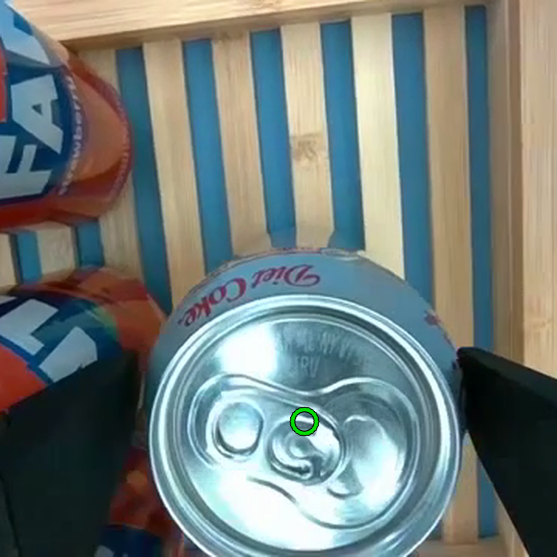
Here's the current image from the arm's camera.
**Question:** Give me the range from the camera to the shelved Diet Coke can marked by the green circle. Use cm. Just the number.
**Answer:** 9

